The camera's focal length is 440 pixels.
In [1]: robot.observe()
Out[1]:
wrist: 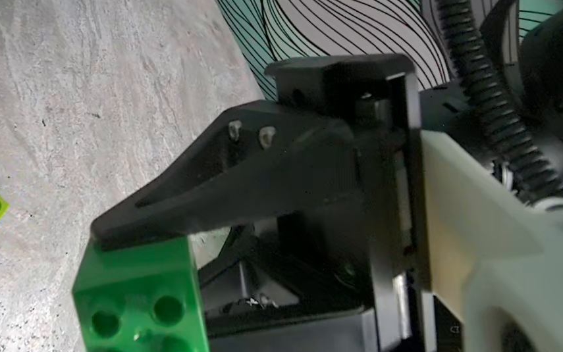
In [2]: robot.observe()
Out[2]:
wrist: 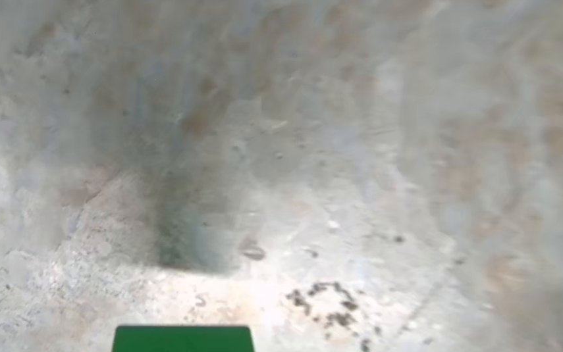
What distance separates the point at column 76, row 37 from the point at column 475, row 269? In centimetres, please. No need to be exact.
14 centimeters
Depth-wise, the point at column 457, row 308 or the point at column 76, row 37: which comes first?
the point at column 76, row 37
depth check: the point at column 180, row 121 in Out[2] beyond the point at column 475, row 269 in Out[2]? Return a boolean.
false
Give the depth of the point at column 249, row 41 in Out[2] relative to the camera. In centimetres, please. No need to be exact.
12 centimeters
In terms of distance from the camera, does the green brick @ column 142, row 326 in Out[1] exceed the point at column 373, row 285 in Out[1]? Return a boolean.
false
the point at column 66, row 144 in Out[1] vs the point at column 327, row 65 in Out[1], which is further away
the point at column 66, row 144 in Out[1]
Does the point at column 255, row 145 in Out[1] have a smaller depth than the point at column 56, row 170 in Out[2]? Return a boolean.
false
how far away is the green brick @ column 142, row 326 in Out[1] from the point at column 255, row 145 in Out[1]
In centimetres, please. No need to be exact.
7 centimeters
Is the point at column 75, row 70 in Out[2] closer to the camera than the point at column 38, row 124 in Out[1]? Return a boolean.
true
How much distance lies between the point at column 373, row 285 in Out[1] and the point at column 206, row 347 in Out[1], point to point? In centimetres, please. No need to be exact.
6 centimeters
